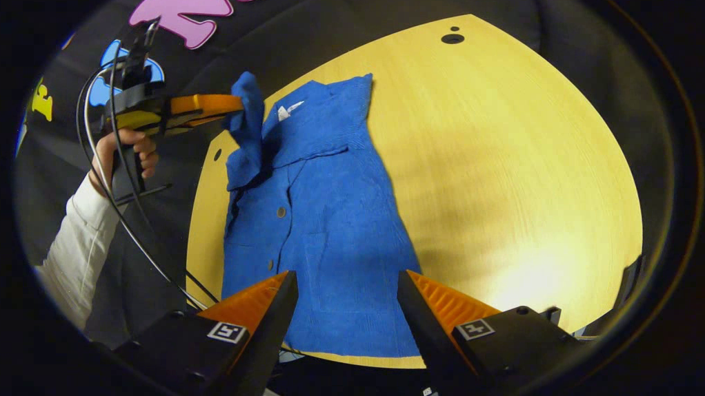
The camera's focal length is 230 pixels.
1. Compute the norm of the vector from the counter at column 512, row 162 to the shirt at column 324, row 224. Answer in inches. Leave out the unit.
11.5
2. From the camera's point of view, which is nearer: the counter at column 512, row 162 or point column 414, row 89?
counter at column 512, row 162
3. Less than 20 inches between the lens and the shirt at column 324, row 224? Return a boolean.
True
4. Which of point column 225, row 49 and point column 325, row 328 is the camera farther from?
point column 225, row 49
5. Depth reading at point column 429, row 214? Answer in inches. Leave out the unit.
10.8
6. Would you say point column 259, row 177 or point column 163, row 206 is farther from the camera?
point column 163, row 206
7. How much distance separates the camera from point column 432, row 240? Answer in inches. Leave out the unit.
10.3
